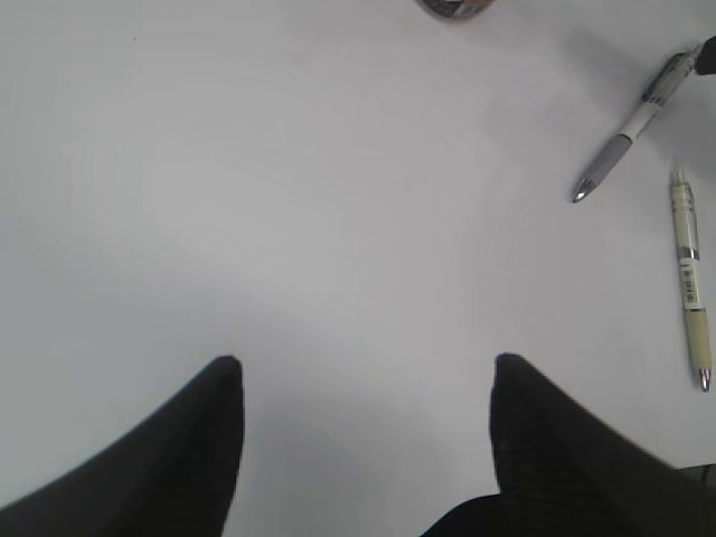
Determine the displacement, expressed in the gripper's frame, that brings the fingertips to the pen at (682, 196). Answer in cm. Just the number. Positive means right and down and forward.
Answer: (20.3, 2.2, 24.4)
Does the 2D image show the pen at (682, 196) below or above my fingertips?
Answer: Above
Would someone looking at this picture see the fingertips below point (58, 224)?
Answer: Yes
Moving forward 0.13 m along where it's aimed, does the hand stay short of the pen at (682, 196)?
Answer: Yes
